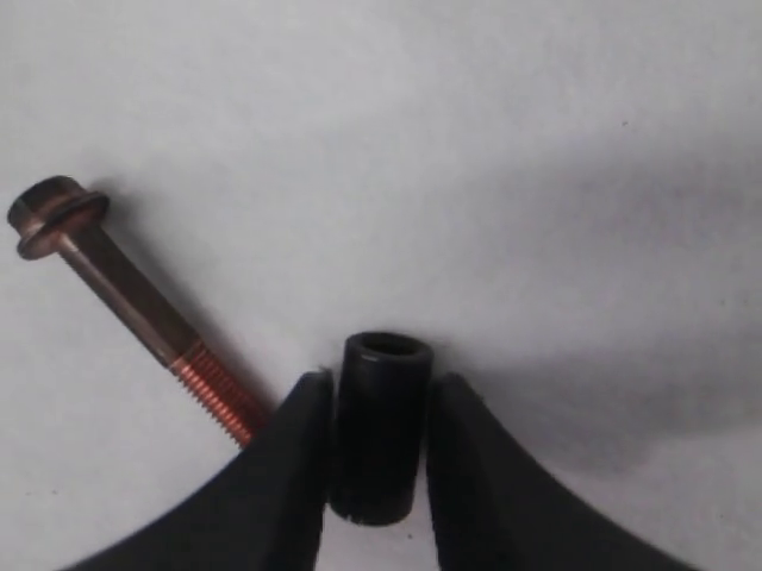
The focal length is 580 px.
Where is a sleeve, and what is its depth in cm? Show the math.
Pixel: (382, 435)
Opposite edges: (365, 525), (391, 333)
Size in the image = sqrt((391 - 365)**2 + (525 - 333)**2) = 194 px
Physical size ~ 3.6 cm
Depth = focal length * physical size / size in the image = 580 * 3.6 / 194 = 10.8 cm
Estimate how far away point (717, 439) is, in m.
0.117
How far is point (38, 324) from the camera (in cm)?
13.5
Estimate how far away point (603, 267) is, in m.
0.116
